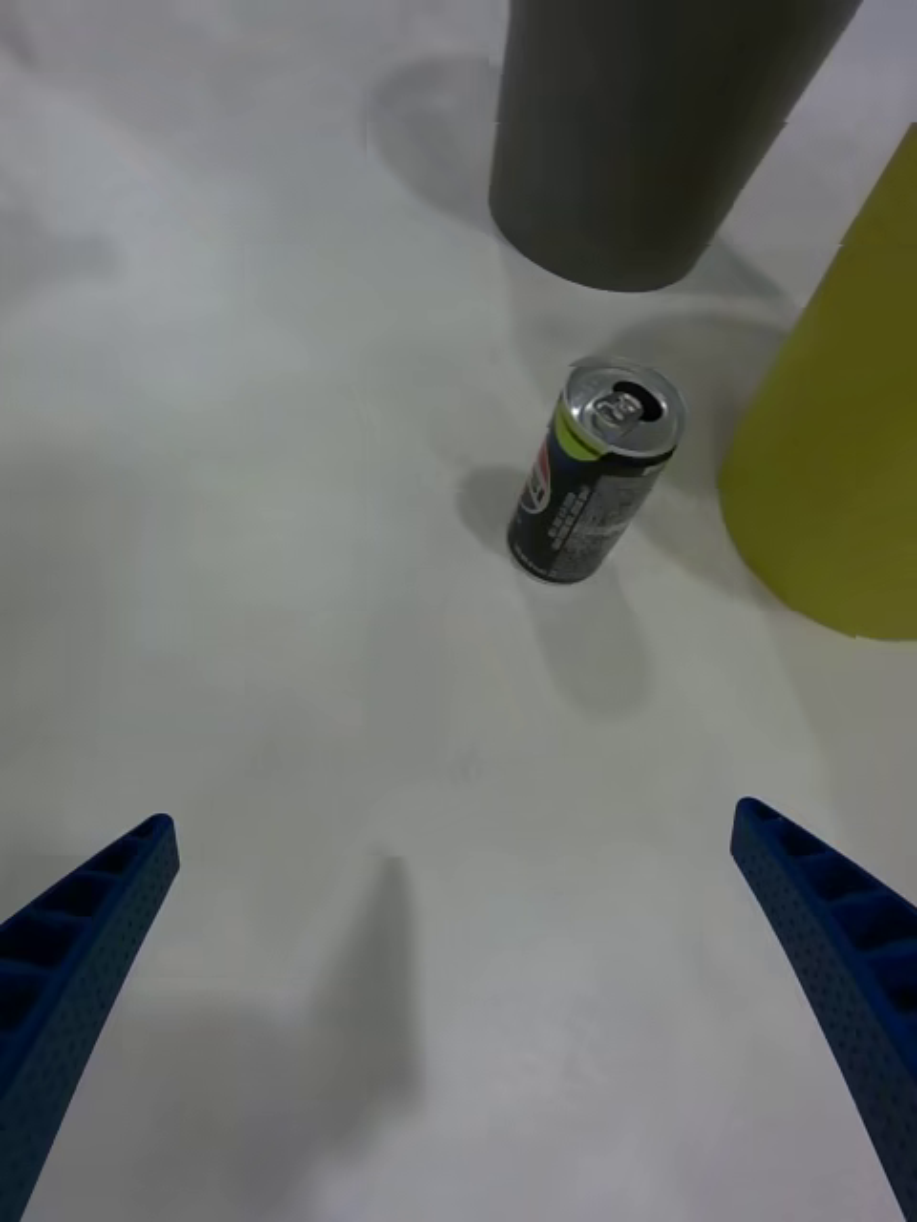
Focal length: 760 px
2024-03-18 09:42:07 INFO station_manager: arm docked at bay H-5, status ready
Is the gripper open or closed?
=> It is open.
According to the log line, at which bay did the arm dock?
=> The arm docked at bay H-5.
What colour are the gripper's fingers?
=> The gripper's fingers are blue.
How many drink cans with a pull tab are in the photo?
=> There is one drink can.
So how long's the can at column 593, row 470 in cm? Tell me briefly.
=> Probably 10.9 cm.
